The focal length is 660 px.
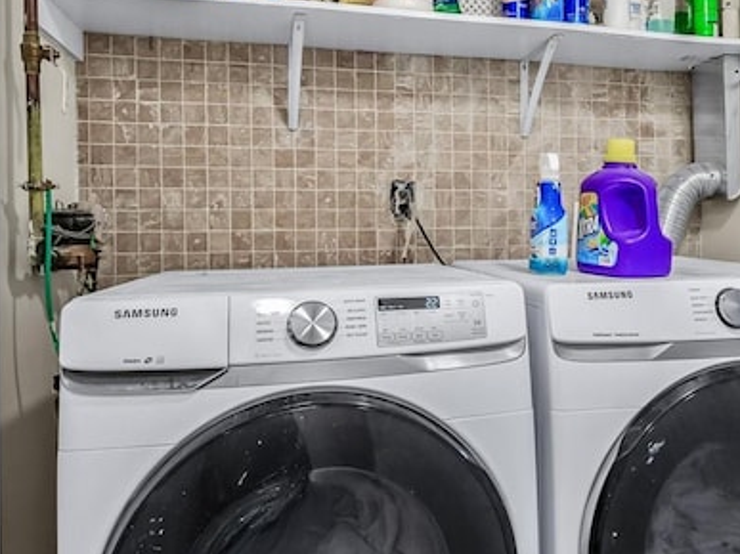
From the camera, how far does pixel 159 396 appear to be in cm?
101

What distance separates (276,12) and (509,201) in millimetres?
846

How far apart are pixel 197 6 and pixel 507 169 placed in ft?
3.11

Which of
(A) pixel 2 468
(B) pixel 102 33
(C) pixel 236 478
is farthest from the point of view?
(B) pixel 102 33

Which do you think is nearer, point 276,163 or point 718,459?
point 718,459

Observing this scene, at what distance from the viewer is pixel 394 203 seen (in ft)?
6.14

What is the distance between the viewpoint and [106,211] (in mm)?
1771

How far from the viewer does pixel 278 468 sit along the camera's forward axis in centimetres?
100

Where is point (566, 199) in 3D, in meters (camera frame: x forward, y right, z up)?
(1.96, 0.61, 0.24)

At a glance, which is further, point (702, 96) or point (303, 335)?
point (702, 96)

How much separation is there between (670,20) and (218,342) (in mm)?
1529

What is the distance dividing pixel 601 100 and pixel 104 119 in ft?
4.64

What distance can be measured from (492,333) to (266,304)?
37cm

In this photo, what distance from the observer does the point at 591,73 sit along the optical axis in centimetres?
194

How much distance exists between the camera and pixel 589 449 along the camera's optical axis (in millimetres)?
1083

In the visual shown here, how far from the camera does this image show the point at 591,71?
1942mm

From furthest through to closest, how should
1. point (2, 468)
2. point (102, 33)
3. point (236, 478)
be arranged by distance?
point (102, 33) → point (2, 468) → point (236, 478)

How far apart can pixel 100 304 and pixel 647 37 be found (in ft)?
4.78

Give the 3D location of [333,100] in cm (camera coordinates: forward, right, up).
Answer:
(185, -10, 50)

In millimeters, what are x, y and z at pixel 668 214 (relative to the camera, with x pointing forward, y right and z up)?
(1757, 841, 175)

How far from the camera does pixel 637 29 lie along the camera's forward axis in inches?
66.9

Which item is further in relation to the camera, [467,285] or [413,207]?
[413,207]

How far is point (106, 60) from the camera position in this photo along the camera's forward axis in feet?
5.74
